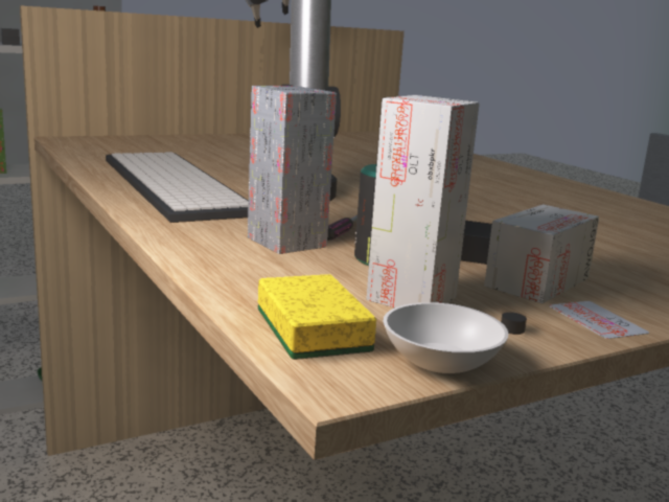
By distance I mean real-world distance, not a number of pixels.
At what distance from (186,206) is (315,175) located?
0.22 metres

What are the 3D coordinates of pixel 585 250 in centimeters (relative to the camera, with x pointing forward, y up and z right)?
(82.1, 0.1, 28.3)

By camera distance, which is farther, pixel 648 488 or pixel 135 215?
pixel 648 488

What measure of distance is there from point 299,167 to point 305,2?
34.8 cm

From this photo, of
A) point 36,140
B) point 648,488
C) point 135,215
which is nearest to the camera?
point 135,215

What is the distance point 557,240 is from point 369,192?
20.9cm

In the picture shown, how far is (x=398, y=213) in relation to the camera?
0.70m

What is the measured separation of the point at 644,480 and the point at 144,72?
1546mm

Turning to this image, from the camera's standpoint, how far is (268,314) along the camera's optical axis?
25.94 inches

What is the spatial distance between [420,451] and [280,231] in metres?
1.19

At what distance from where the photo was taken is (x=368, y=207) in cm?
82.3

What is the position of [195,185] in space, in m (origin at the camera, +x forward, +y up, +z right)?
(1.115, 0.100, -0.211)

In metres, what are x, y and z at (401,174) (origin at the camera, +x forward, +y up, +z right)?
(0.685, 0.072, 0.063)

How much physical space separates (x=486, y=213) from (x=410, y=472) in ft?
2.93

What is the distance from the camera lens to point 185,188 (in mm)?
1089

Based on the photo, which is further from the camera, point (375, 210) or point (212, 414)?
point (212, 414)

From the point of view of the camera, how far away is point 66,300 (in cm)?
167.1

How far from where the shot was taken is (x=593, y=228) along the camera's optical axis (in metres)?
0.82

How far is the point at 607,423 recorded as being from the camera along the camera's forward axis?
2083 mm

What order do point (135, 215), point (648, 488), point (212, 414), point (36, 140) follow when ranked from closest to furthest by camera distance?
point (135, 215), point (36, 140), point (648, 488), point (212, 414)

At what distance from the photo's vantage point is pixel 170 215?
37.88 inches

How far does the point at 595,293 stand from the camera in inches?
31.64
